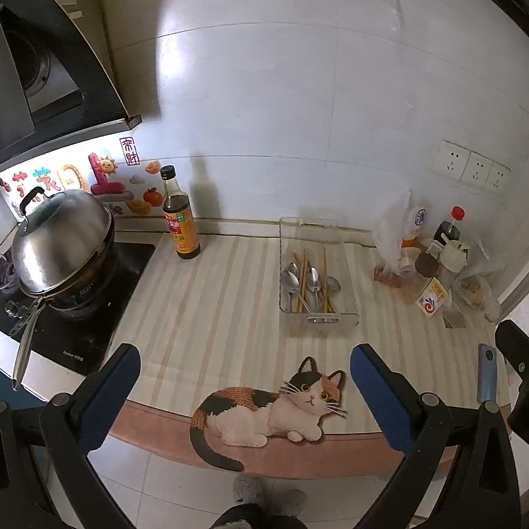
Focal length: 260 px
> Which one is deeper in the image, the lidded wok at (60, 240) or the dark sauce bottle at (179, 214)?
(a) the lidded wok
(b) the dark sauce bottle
(b)
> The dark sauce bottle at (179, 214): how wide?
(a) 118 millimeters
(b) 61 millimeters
(b)
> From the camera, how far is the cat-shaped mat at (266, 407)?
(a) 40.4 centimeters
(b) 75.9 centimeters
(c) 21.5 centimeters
(a)
